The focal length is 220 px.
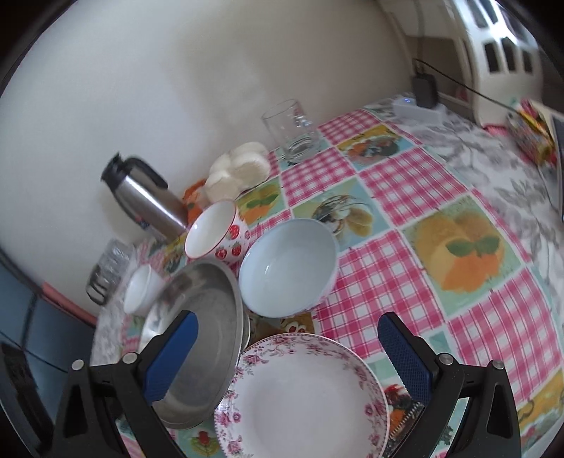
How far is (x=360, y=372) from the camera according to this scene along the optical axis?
0.509ft

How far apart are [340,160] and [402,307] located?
10.66 inches

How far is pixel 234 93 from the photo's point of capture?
426 millimetres

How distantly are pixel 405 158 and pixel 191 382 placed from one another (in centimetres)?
44.0

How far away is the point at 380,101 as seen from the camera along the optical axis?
41.3 centimetres

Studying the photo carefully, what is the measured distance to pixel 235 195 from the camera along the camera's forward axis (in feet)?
1.459

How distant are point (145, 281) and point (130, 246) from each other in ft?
1.214

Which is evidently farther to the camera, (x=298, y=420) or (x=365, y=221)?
(x=365, y=221)

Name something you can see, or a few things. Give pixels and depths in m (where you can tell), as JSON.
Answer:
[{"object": "steel plate", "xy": [201, 338]}, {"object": "floral plate", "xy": [303, 398], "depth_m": 0.176}]

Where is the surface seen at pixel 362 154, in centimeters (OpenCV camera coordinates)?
(13.3, -16.3, 33.2)

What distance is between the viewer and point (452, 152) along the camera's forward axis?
0.793 ft

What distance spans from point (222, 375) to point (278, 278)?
0.129m

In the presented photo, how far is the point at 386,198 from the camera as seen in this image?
26.4 centimetres

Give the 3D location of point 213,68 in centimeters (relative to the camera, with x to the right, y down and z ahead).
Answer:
(-17.4, -43.1, 36.3)

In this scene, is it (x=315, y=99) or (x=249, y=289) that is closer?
(x=249, y=289)

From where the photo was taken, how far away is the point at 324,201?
0.317 meters

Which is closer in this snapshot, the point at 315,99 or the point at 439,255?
the point at 439,255

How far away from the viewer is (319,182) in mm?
344
